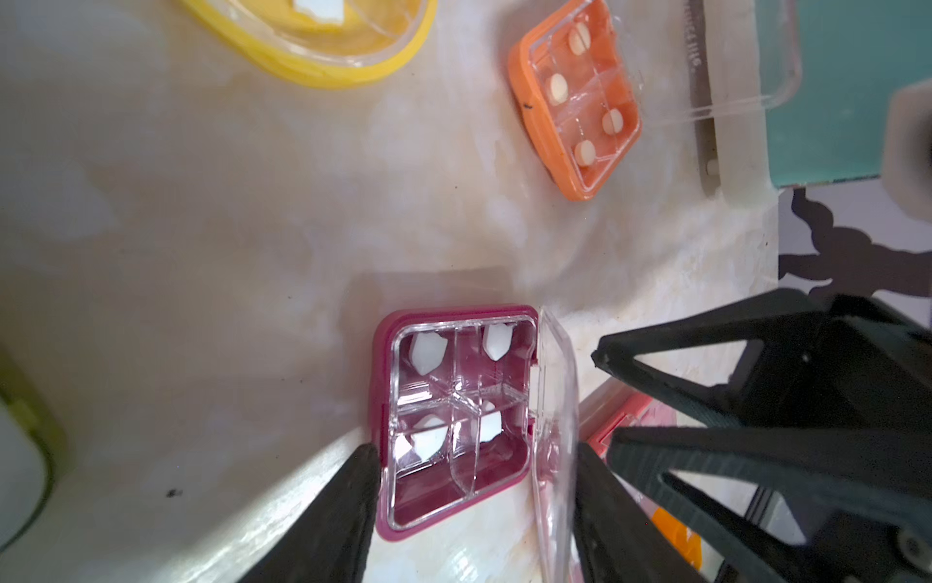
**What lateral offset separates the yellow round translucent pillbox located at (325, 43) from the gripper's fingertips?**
3.8cm to the left.

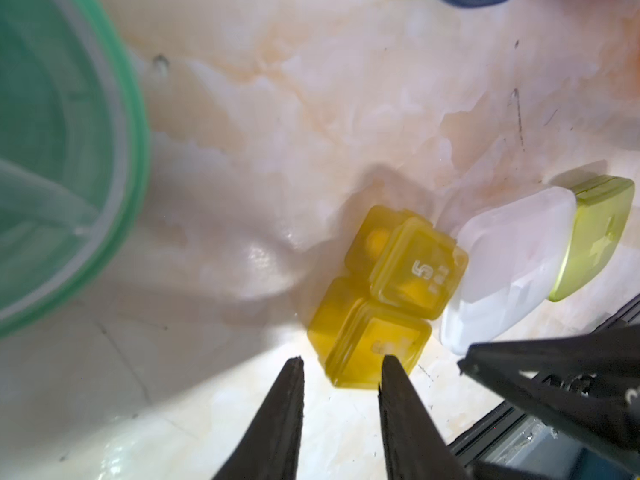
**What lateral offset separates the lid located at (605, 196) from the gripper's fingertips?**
17.4cm to the right.

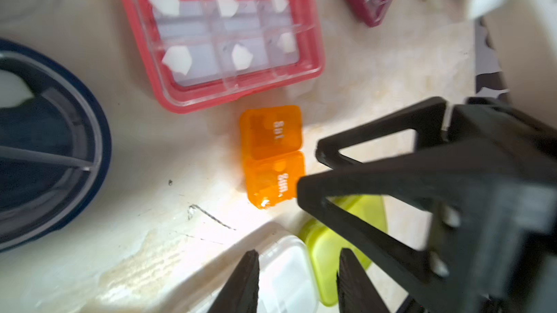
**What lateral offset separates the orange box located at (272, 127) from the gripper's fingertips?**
1.4cm to the left.

